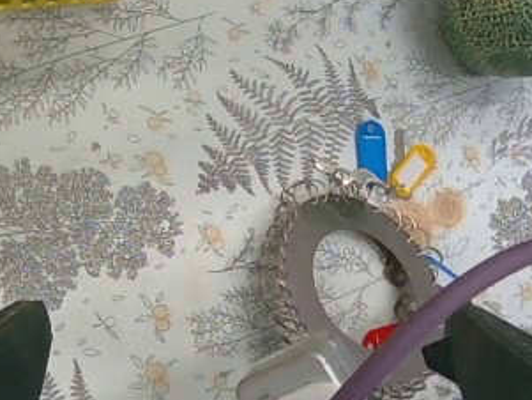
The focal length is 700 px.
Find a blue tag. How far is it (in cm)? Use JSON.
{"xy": [368, 133], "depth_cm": 50.3}
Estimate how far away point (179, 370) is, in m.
0.431
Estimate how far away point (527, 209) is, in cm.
56.1
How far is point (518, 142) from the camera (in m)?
0.566
